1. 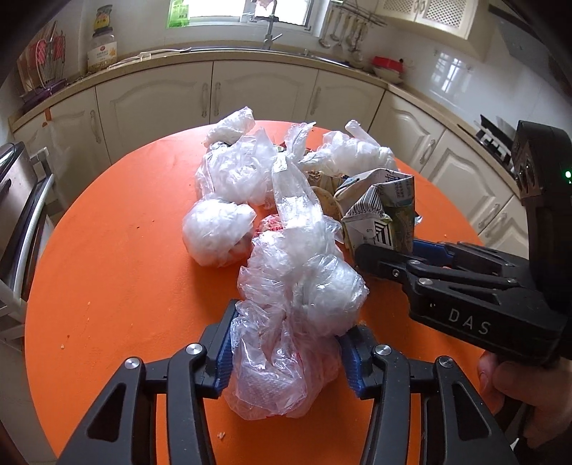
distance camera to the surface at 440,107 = 38 inches
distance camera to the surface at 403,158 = 36 inches
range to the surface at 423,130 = 30 inches
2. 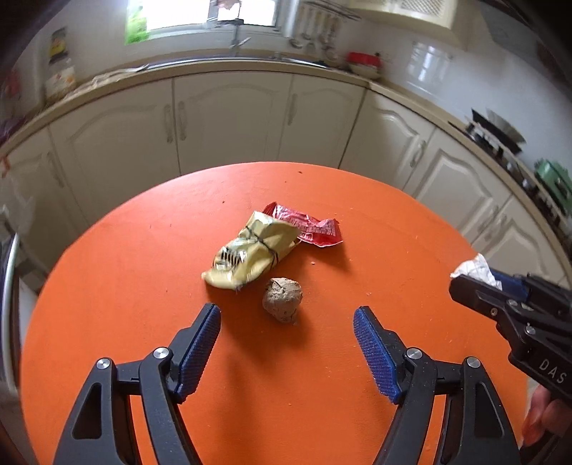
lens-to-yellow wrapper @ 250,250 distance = 5 inches
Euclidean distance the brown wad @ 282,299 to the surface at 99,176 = 22 inches
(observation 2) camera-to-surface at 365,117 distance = 30 inches
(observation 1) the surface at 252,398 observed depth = 3 inches
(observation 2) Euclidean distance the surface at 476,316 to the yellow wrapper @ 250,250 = 9 inches
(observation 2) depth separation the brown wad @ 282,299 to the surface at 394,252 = 3 inches
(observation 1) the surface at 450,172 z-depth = 28 inches
